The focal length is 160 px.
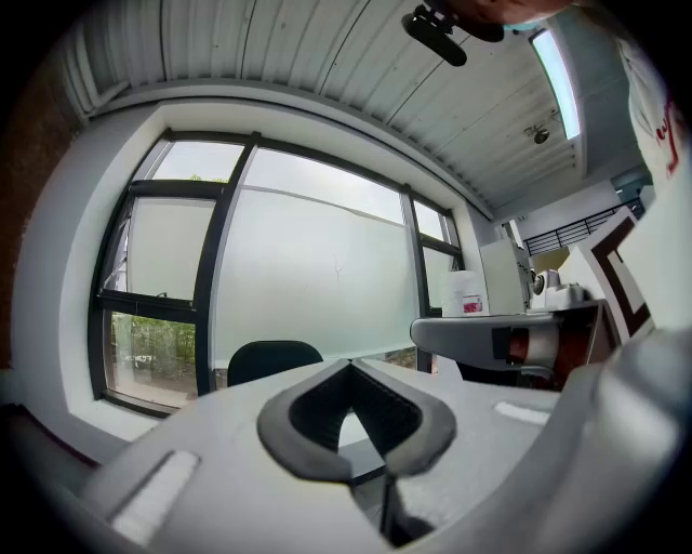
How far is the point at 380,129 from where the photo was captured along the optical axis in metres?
1.116

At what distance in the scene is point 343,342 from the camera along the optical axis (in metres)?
1.064

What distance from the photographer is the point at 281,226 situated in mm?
1043

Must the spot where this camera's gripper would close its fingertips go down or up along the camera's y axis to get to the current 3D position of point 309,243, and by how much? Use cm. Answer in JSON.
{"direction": "up", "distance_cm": 28.5}

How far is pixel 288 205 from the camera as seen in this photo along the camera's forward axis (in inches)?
42.92

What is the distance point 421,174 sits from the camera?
148.0 centimetres

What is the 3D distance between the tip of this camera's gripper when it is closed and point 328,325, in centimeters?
98.4

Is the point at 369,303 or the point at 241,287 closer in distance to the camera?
the point at 241,287

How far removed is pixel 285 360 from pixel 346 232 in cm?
97.8

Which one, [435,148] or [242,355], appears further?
[435,148]

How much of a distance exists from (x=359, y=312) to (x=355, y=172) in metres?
1.272

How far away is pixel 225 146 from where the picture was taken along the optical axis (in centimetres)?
92.9

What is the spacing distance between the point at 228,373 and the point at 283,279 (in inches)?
23.89

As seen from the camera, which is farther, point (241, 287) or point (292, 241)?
point (292, 241)

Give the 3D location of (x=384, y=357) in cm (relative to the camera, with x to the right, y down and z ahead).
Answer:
(27.3, 62.2, 117.5)

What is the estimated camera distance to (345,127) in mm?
1083

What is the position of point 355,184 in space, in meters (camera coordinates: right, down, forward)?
(0.058, -0.867, 1.407)

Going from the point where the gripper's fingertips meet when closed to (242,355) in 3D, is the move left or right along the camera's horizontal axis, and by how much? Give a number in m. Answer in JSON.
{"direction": "left", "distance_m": 0.450}

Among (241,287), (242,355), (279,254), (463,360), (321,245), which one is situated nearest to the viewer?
(463,360)

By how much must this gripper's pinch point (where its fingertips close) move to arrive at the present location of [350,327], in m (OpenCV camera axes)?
(0.005, 0.296, 0.999)

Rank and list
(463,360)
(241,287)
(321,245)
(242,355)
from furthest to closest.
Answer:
(321,245) → (241,287) → (242,355) → (463,360)

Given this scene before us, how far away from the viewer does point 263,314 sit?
89.5 cm

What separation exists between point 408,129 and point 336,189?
3.300ft

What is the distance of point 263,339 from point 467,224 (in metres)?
2.408

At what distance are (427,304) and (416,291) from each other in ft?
0.494

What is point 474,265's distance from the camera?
5.422 ft

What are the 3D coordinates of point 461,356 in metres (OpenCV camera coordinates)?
(0.084, 0.059, 0.101)
